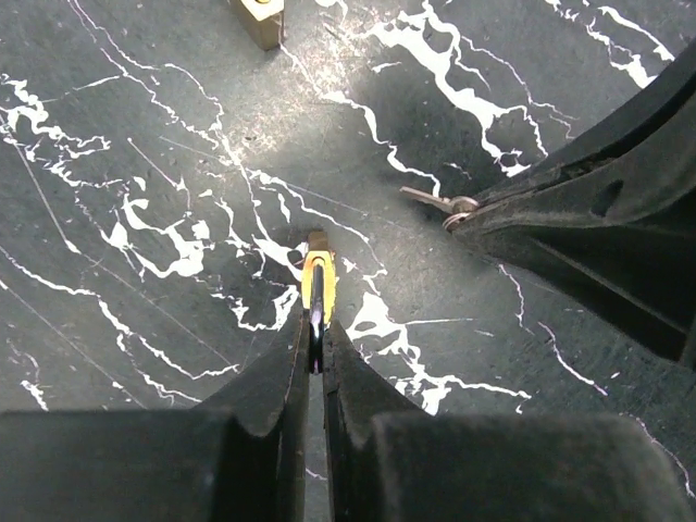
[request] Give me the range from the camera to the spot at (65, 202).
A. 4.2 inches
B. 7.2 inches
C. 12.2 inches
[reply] B. 7.2 inches
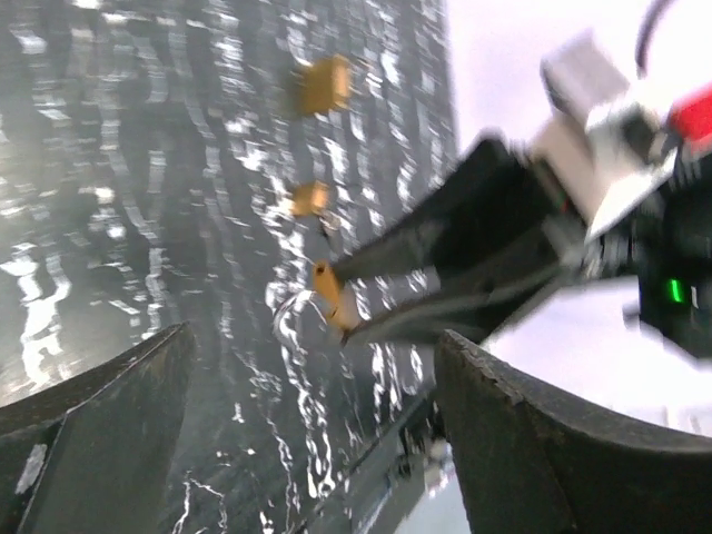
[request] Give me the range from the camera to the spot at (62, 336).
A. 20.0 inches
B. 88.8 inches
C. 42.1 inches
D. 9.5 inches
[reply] D. 9.5 inches
